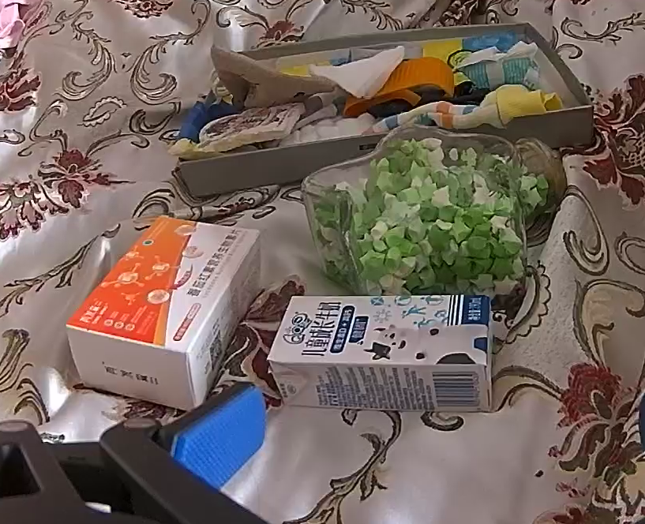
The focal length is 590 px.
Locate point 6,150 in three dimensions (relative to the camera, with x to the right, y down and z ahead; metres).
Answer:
(-0.354, -0.116, 0.570)

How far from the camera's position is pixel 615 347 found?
0.944 ft

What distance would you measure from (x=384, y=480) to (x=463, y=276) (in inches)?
5.13

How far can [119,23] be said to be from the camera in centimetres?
71.1

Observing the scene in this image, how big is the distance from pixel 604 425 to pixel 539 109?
0.821 feet

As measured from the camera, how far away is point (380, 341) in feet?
0.975

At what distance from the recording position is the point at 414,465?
0.867ft

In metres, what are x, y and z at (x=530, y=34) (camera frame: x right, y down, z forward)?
(0.231, -0.265, 0.610)

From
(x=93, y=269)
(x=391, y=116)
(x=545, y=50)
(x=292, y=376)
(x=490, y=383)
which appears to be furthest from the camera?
(x=545, y=50)

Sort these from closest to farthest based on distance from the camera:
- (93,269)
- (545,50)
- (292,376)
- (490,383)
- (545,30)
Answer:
(490,383)
(292,376)
(93,269)
(545,50)
(545,30)

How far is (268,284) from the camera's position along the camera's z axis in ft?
1.293

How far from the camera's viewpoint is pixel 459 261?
0.331 metres

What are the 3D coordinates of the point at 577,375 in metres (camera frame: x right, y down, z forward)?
(0.128, 0.059, 0.275)

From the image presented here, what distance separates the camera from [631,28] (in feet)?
1.668

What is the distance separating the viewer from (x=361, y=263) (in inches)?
13.14

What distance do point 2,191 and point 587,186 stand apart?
17.87 inches

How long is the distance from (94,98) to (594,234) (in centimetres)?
57.3

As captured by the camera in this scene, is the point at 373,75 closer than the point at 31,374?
No

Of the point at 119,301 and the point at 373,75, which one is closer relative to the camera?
the point at 119,301

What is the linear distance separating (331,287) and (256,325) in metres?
0.060

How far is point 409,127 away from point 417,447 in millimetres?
235

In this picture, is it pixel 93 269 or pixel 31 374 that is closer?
pixel 31 374

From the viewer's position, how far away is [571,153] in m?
0.438
